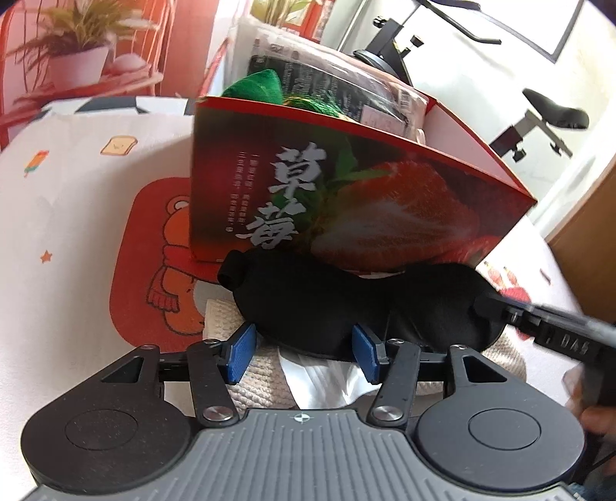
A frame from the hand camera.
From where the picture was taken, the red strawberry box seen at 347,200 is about 18cm away.
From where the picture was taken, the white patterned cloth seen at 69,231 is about 19cm away.
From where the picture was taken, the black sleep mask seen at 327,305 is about 18cm away.
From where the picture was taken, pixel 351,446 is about 5cm away.
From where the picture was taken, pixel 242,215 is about 18cm away.
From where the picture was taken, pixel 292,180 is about 16cm away.
